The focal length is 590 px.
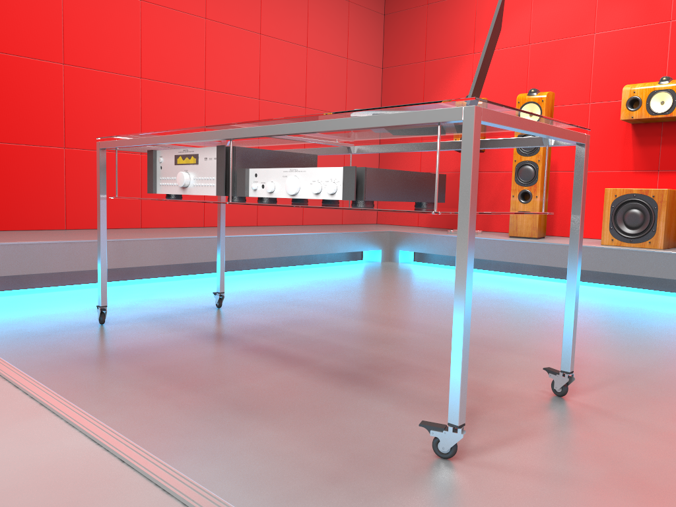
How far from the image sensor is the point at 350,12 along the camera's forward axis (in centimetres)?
527

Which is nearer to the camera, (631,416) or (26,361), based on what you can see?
(631,416)

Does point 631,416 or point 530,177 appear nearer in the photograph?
point 631,416

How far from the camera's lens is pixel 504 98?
4.79 metres

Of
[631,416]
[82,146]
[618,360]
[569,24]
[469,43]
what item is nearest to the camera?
[631,416]

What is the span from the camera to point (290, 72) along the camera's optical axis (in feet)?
15.8

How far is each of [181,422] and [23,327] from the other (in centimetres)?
115

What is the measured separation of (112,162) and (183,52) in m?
0.95

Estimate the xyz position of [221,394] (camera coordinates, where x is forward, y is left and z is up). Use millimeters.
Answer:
(1472, 293, -354)

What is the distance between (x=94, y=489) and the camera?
1.62ft

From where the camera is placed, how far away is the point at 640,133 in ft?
13.4

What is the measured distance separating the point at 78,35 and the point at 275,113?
160 centimetres

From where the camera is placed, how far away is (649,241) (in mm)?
3528

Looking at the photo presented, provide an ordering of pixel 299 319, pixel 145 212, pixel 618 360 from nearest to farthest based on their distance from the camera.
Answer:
pixel 618 360, pixel 299 319, pixel 145 212

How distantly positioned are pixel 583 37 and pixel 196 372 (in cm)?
398

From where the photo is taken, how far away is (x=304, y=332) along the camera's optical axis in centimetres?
217

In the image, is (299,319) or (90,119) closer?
(299,319)

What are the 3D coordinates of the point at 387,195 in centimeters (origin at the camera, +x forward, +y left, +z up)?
(140, -12, 14)

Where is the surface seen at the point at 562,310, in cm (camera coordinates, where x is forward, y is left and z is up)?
(277, -107, -27)

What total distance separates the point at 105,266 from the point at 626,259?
9.41 ft

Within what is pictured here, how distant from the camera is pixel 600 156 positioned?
4293 mm

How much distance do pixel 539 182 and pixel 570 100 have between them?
0.83 m

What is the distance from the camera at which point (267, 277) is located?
3.58 metres
